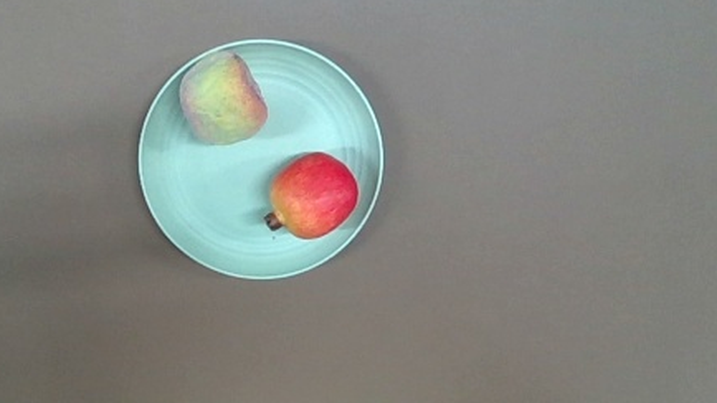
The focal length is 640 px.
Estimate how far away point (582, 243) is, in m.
0.644
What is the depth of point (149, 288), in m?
0.656
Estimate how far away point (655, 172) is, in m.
0.617
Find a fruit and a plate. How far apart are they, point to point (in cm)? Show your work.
Fruit: at (314, 190), depth: about 54.4 cm
Plate: at (205, 190), depth: about 61.4 cm
Gap across the image: about 10.0 cm
Depth gap = 61.4 - 54.4 = 7.0 cm
Distance = sqrt(gap across the image^2 + depth gap^2) = sqrt(10.0^2 + 7.0^2) = 12.2 cm
